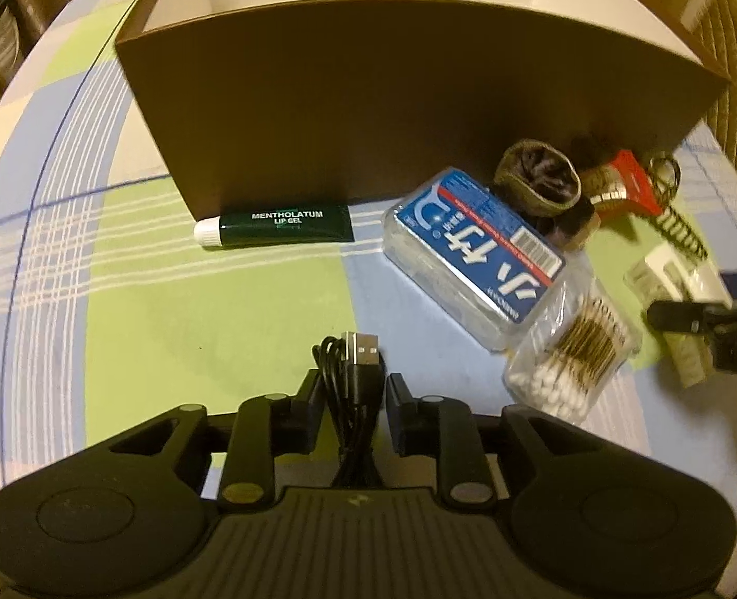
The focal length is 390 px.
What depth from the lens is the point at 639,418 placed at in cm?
17.5

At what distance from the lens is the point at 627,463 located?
61 mm

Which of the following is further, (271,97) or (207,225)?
(207,225)

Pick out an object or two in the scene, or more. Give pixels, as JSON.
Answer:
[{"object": "black cable", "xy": [355, 373]}]

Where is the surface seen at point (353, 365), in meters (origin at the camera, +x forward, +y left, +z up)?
(0.149, 0.006, -0.025)

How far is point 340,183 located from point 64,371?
0.616 ft

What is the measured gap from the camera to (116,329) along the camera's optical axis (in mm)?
182

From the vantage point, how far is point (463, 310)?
17.6 cm

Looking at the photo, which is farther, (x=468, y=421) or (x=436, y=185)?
(x=436, y=185)

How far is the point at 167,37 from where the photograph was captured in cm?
9.2

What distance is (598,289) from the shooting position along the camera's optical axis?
0.175 m

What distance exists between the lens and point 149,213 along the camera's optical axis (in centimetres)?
21.0

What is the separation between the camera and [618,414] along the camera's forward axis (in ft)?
0.579

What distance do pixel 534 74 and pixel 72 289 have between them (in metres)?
0.279

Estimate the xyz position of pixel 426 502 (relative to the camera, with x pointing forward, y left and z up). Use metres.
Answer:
(0.061, -0.010, -0.035)

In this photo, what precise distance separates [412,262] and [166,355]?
0.132m

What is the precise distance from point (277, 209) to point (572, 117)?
0.174 meters

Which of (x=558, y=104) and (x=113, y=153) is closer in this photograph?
(x=558, y=104)
